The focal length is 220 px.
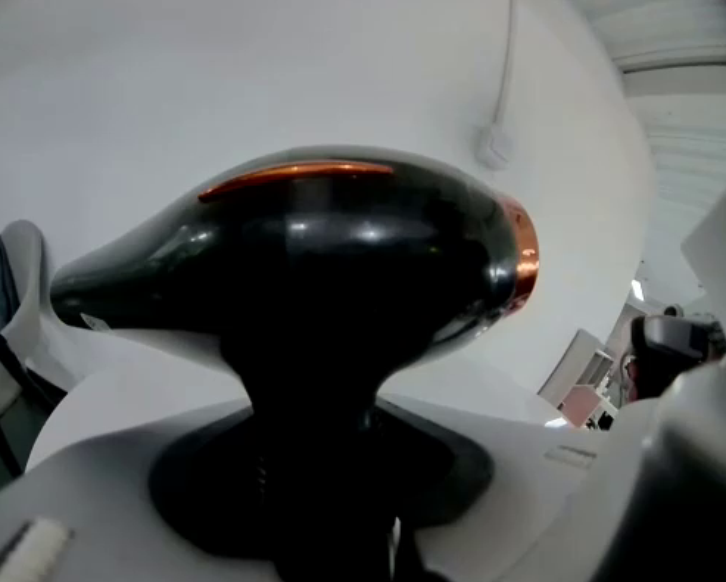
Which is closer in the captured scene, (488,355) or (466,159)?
(466,159)

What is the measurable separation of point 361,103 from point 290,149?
18.3 centimetres

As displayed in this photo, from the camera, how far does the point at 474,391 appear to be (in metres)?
0.60

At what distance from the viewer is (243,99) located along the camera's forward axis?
0.32 meters

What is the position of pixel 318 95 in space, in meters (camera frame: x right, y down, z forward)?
(-0.075, -0.400, 0.358)

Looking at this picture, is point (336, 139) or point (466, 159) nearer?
point (336, 139)

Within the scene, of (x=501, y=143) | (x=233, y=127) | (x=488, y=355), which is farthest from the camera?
(x=488, y=355)

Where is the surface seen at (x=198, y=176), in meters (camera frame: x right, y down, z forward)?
(-0.327, -0.238, 0.345)

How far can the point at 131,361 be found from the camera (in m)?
0.34

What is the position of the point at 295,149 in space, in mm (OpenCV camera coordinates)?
(-126, -283, 382)

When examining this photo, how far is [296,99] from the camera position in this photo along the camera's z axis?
349 mm

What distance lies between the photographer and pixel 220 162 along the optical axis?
0.35 metres

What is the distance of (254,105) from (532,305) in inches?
40.73

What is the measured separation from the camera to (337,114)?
0.38 meters

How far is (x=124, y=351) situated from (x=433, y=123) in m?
0.90

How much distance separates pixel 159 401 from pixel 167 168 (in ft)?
1.84

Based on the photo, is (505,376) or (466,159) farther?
(505,376)

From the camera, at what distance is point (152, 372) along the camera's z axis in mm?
364

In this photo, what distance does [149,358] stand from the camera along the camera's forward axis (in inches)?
14.00

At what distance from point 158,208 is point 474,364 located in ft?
3.10

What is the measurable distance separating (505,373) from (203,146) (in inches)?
42.56

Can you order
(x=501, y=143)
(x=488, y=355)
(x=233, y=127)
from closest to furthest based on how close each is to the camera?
(x=233, y=127)
(x=501, y=143)
(x=488, y=355)

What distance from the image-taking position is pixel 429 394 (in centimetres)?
50.5
